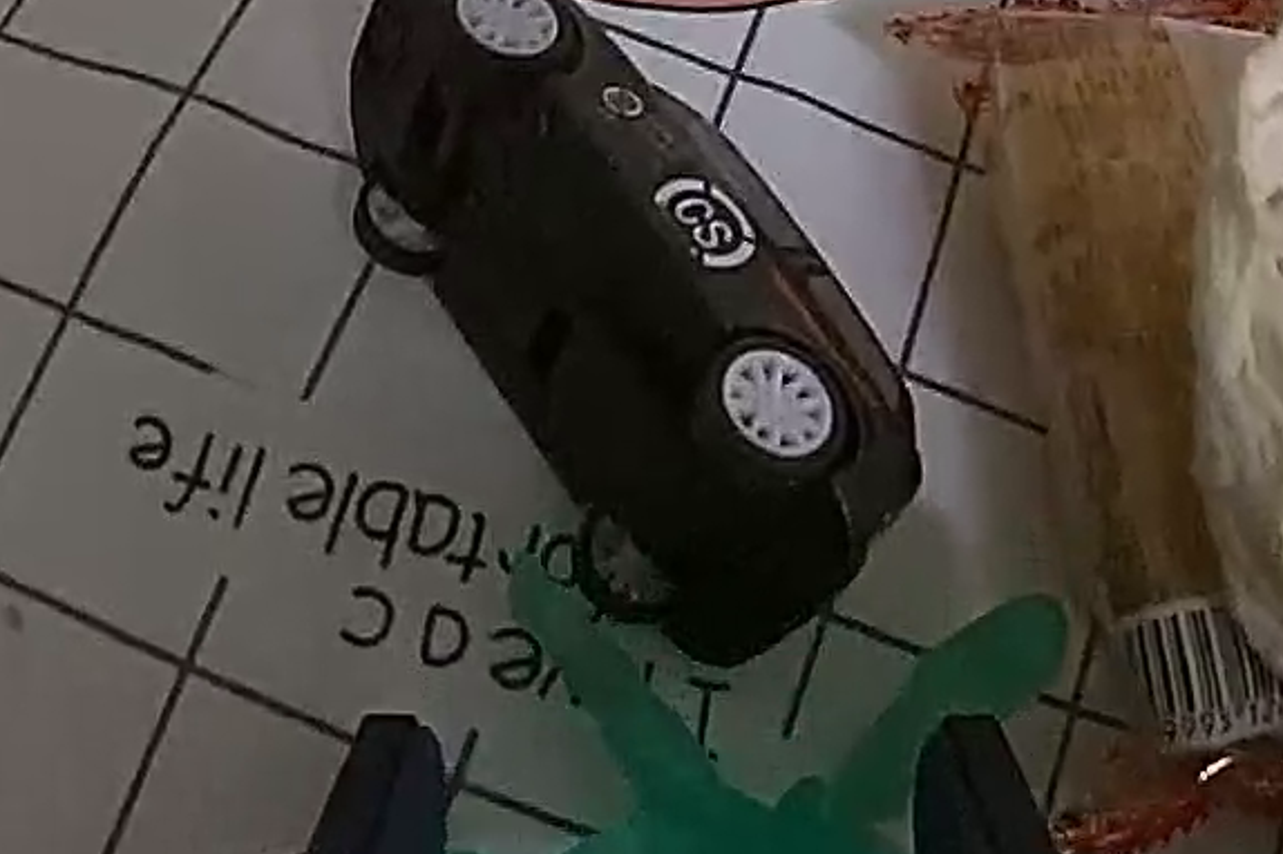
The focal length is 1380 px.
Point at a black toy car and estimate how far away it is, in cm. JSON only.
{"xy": [631, 300], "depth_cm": 11.8}
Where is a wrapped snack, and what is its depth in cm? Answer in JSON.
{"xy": [1123, 323], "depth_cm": 13.0}
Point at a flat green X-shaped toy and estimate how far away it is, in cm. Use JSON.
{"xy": [743, 837], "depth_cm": 13.0}
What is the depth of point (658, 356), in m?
0.116
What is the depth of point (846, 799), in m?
0.132
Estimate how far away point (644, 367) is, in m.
0.117
